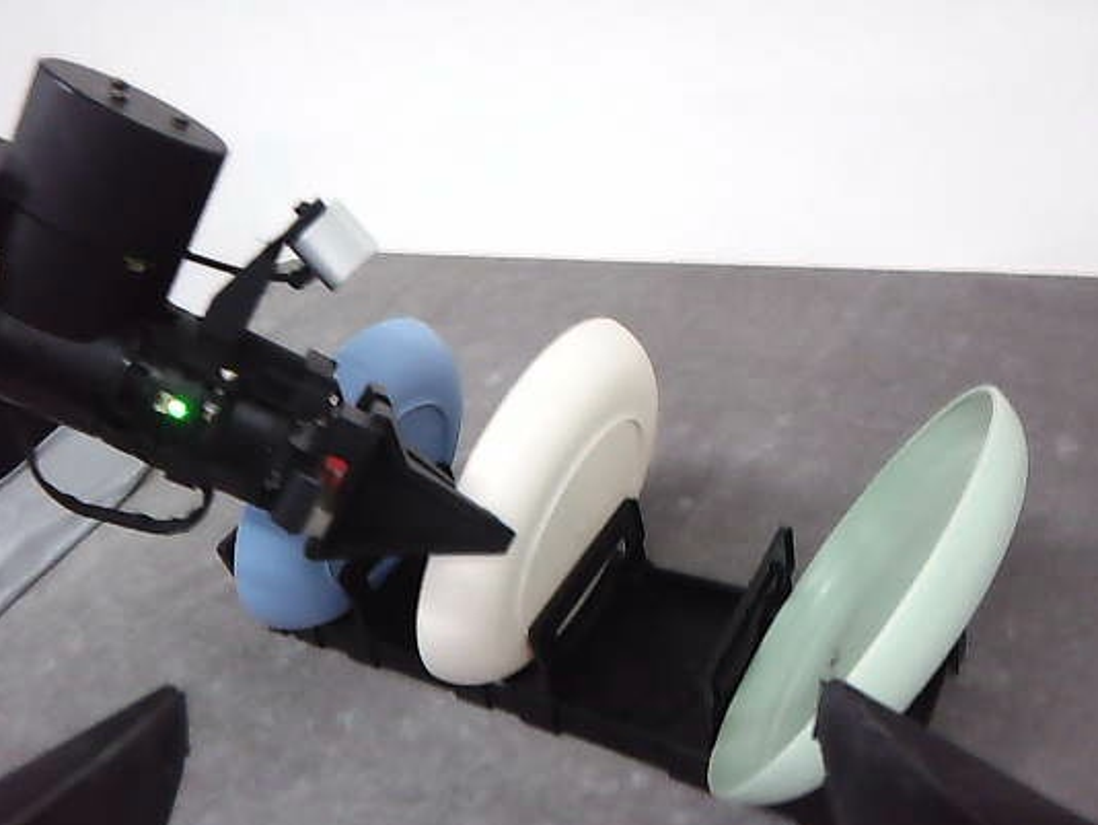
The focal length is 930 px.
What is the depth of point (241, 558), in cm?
49.4
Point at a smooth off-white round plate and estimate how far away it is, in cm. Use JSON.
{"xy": [564, 447], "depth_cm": 41.6}
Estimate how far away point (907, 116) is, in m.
0.703
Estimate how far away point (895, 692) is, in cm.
31.5
